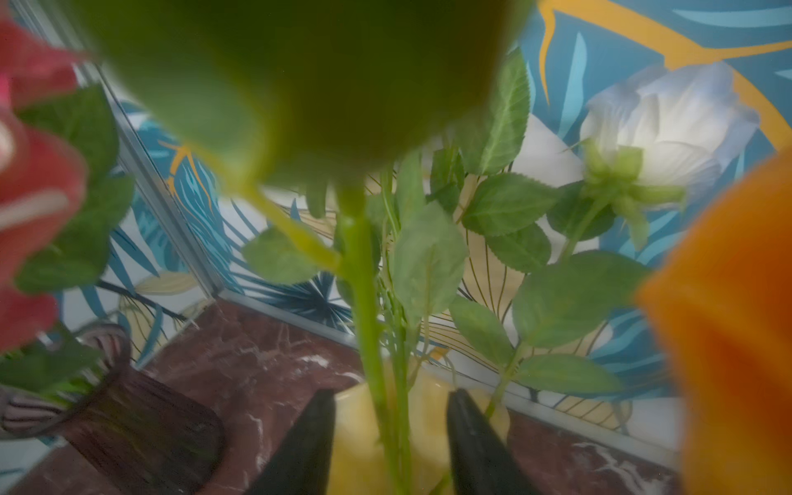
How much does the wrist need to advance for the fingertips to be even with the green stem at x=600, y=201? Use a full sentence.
Counting only the direction the gripper points, the green stem at x=600, y=201 is ahead of the jaw tips by 9.8 centimeters.
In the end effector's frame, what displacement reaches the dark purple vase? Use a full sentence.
In the end effector's own frame, reaching the dark purple vase takes a move of 25.6 centimeters to the left, 21.1 centimeters down and 11.2 centimeters forward.
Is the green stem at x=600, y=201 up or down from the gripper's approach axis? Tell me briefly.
The gripper should go up.
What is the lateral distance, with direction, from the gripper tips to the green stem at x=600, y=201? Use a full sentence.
The side offset from the fingertips to the green stem at x=600, y=201 works out to 12.5 centimeters to the right.
